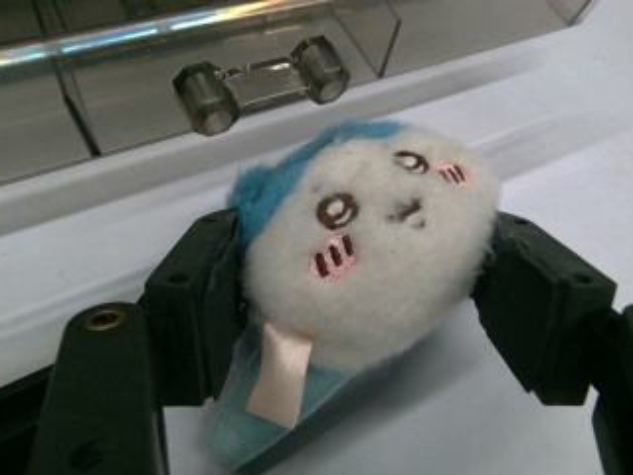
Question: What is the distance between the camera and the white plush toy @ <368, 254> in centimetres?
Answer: 7.3 cm.

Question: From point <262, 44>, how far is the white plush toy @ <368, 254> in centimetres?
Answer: 4.8 cm.

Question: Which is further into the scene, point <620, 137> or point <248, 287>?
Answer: Point <620, 137>.

